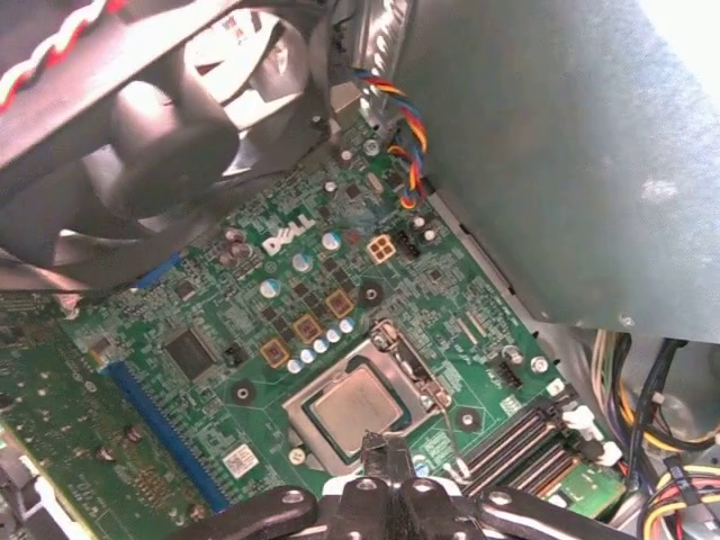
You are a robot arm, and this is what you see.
<question>Does the camera see the green motherboard at column 225, row 325 from a shorter distance than the grey power-supply box at column 563, row 146? Answer yes or no.</question>
<answer>No</answer>
<question>what depth is the case fan at column 168, row 125 at
In centimetres, please.</question>
<answer>~9.7 cm</answer>
<question>Give me the range from the camera to pixel column 203, row 278. In centimetres, please.</question>
<answer>~20.8 cm</answer>
<question>Which one is farther, camera-wise: the cpu at column 354, row 407 or pixel column 100, row 192?</question>
<answer>The cpu at column 354, row 407</answer>
<question>Would you say pixel column 686, row 20 lies more than 3 cm from where the camera is? Answer yes or no.</question>
<answer>Yes</answer>
<question>Please tell me the depth of pixel column 433, row 350 as seen from the camera. In centimetres, please.</question>
<answer>~21.4 cm</answer>
<question>What distance separates pixel column 573, row 420 from the camera (centimetres)?</question>
<answer>~19.8 cm</answer>
<question>Range to pixel column 658, row 507 (centimetres)?</question>
<answer>~18.4 cm</answer>
